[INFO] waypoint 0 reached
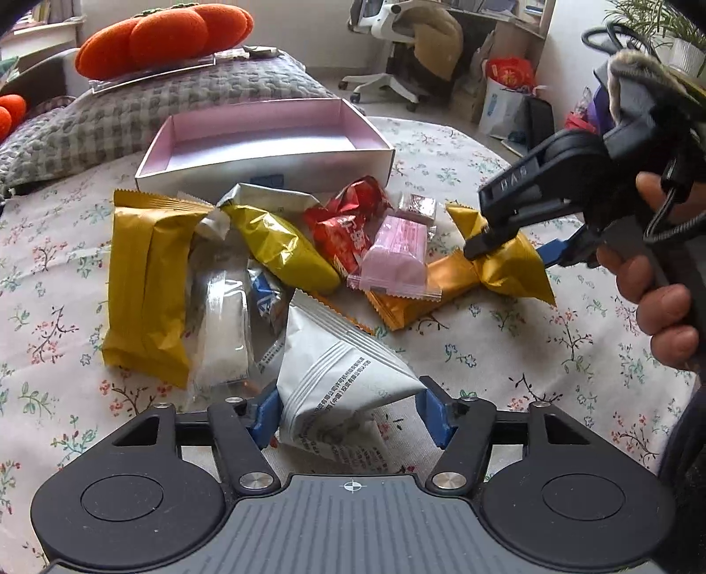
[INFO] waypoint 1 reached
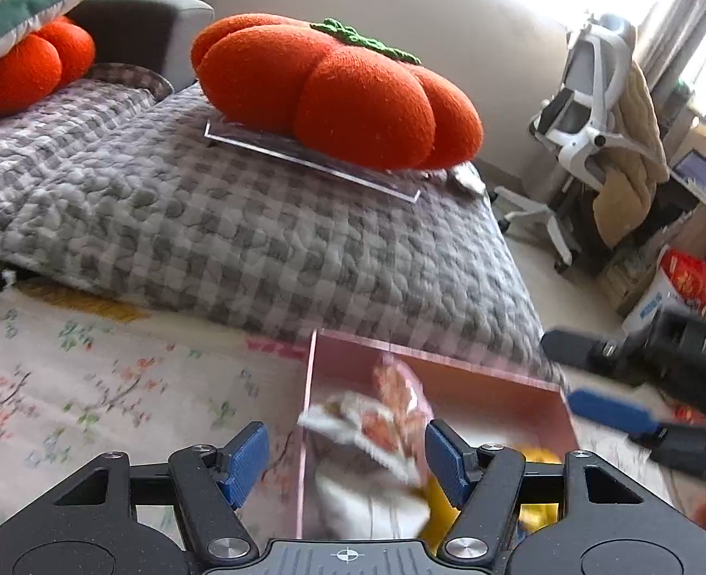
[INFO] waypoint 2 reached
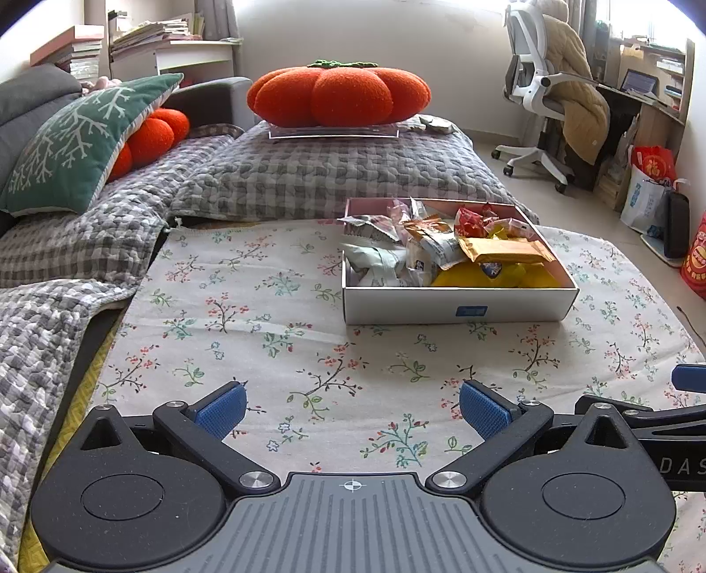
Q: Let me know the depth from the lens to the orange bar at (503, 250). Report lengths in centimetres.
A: About 30.1 centimetres from the camera.
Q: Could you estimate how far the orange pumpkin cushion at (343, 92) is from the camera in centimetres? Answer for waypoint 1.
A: The camera is 33.2 centimetres from the orange pumpkin cushion at (343, 92).
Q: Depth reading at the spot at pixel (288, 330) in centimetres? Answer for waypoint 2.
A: 31.3 centimetres from the camera.
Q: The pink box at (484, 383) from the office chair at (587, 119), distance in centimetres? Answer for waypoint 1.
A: 150.7 centimetres or so.
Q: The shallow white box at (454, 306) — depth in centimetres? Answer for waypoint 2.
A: Around 30.3 centimetres.
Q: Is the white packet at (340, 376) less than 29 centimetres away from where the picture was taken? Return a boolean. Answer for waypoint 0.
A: True
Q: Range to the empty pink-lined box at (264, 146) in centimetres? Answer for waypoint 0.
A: Looks like 36.7 centimetres.
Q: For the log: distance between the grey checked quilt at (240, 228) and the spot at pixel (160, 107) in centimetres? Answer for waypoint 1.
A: roughly 27.5 centimetres
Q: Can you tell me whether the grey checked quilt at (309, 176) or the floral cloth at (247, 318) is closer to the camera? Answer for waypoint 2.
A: The floral cloth, I think.
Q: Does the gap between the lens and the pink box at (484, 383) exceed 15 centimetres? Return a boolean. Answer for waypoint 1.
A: True
